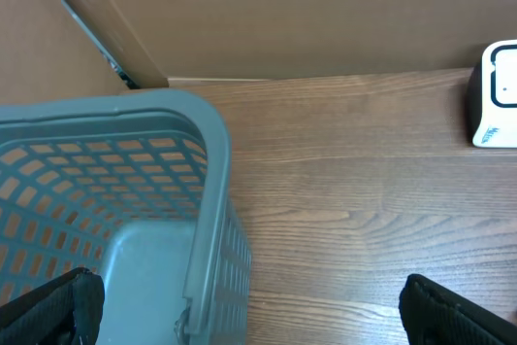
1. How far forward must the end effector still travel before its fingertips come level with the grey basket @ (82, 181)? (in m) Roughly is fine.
Approx. 0.27 m.
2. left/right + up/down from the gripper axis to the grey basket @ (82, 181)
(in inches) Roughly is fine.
To line the gripper up with the grey basket @ (82, 181) in its own frame, it should move 8 in left and 4 in down.
